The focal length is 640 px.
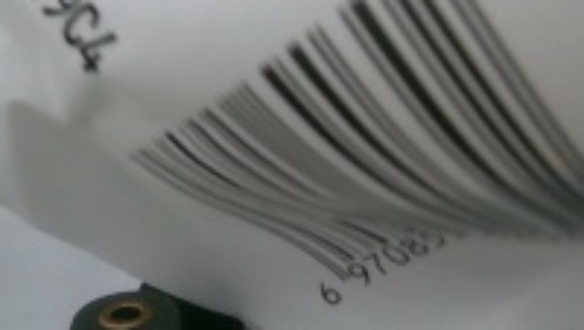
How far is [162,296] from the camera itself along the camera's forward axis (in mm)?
80

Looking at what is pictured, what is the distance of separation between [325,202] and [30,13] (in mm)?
31

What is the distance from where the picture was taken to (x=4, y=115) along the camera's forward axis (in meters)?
0.06

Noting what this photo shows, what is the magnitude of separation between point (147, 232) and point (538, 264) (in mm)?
40

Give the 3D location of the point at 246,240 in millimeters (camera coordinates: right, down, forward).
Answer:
(-5, 8, 65)

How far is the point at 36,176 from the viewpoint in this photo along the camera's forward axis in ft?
0.22

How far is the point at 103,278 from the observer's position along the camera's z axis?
0.23 m

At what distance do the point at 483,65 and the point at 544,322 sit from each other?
1.26 inches

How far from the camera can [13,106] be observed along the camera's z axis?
0.06 m

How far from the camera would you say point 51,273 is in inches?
9.57

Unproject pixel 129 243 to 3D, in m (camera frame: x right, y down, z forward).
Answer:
(-0.018, 0.009, 0.070)

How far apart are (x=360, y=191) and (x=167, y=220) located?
0.02 metres

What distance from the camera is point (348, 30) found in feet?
0.16

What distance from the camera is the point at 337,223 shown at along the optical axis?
6.0 centimetres

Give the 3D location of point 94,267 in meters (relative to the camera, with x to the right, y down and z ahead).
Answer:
(-0.073, 0.038, 0.238)

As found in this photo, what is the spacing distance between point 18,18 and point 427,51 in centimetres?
3.6

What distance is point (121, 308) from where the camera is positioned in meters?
0.08
